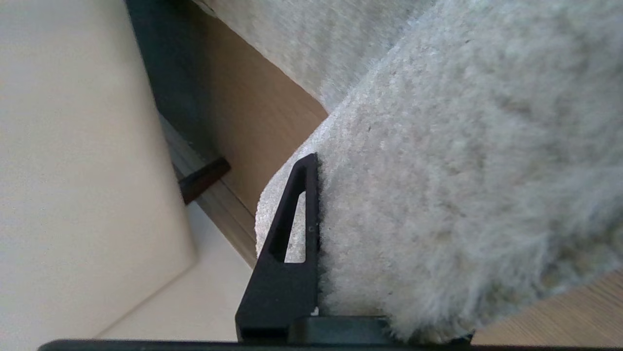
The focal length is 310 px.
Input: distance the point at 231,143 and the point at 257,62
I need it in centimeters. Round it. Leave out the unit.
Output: 17
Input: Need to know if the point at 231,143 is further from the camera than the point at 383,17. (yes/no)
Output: yes
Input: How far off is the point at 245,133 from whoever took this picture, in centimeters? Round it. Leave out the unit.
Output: 44
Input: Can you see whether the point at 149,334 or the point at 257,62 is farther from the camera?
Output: point at 149,334
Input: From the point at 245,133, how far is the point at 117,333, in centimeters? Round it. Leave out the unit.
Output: 42
